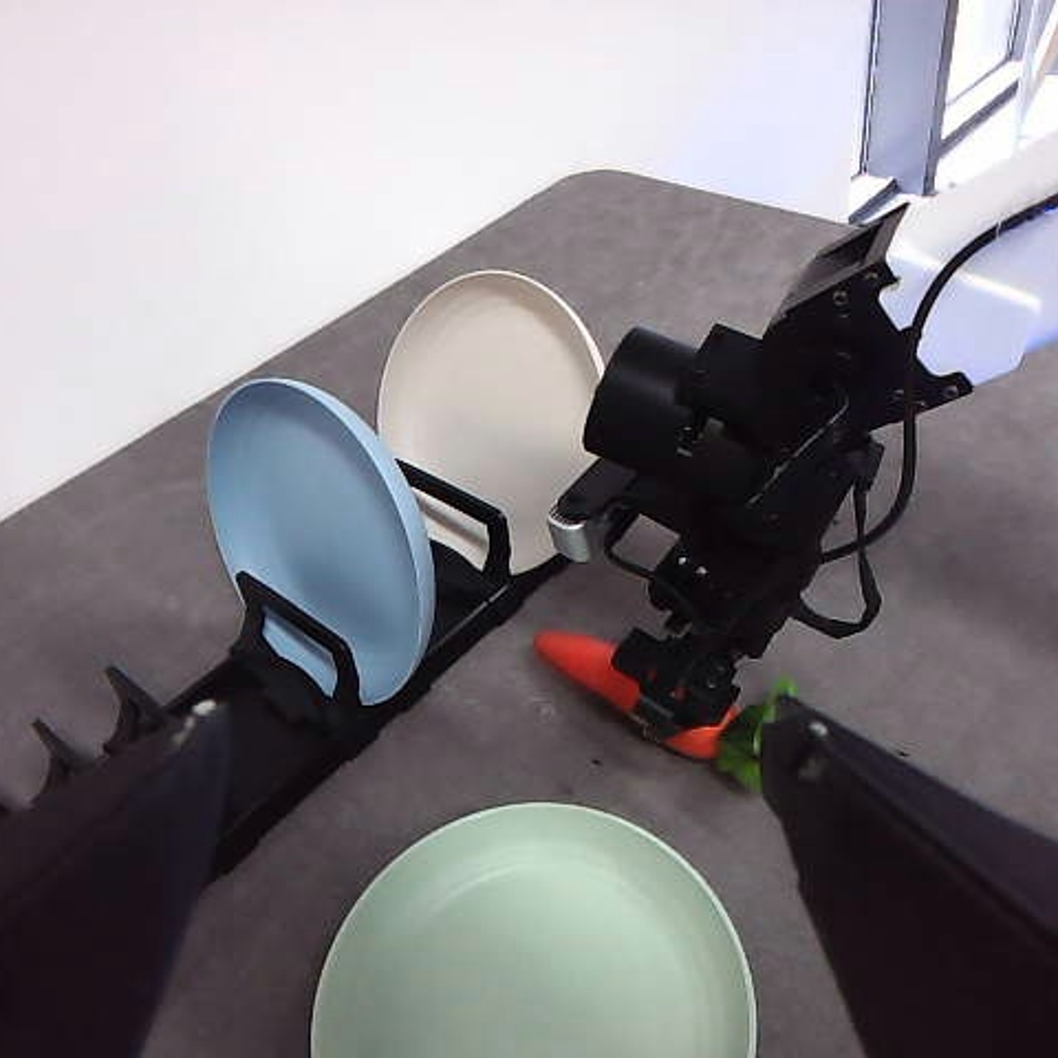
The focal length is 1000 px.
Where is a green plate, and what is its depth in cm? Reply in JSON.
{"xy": [536, 931], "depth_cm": 49.9}
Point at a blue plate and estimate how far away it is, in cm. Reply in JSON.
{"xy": [316, 516], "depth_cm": 61.1}
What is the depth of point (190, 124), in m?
0.812
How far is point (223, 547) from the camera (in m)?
0.649
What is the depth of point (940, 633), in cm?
60.7
